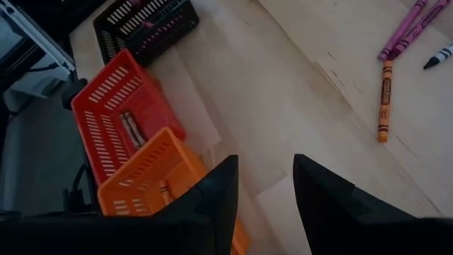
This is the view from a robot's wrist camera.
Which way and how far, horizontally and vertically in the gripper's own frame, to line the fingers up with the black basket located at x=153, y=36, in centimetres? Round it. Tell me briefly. Move the gripper 14 centimeters left and 4 centimeters up.
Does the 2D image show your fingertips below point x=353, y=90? Yes.
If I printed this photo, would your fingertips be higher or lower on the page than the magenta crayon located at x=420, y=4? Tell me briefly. In the photo, the fingertips appear lower than the magenta crayon located at x=420, y=4.
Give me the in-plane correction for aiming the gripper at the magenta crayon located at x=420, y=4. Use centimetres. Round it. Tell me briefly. That's 17 centimeters right and 8 centimeters up.
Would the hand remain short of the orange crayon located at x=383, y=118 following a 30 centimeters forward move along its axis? no
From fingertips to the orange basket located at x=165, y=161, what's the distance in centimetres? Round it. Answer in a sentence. The fingertips are 21 centimeters from the orange basket located at x=165, y=161.
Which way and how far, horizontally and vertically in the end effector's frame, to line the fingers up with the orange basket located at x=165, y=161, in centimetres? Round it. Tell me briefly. It's 10 centimeters left and 9 centimeters down.
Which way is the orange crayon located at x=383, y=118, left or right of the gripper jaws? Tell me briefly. I'd say right.
